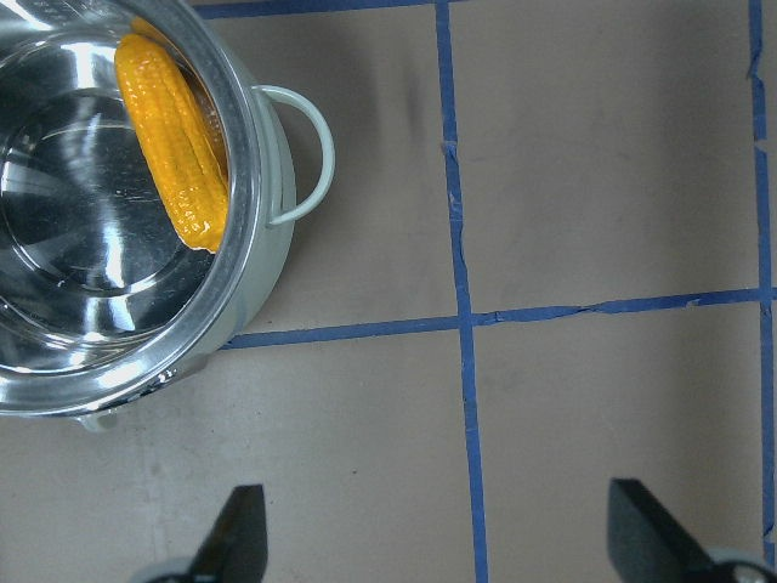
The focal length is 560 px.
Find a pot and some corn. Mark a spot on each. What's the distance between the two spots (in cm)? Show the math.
Pot: at (114, 310), depth ≈ 38.0 cm
Corn: at (165, 114), depth ≈ 31.4 cm
Offset across the image ≈ 12.8 cm
Depth offset = 38.0 − 31.4 = 6.6 cm
Straight-line distance = √(offset across the image² + depth offset²) = √(12.8² + 6.6²) = 14.4 cm
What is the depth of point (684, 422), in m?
0.440
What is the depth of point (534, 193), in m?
0.420
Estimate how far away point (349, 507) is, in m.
0.433
